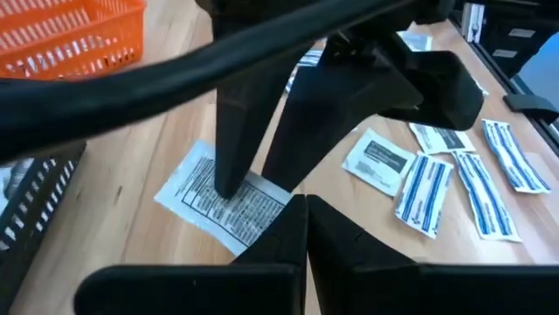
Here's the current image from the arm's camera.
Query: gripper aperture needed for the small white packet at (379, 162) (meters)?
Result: 0.051 meters
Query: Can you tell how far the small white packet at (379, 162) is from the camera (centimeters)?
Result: 25.7 centimeters
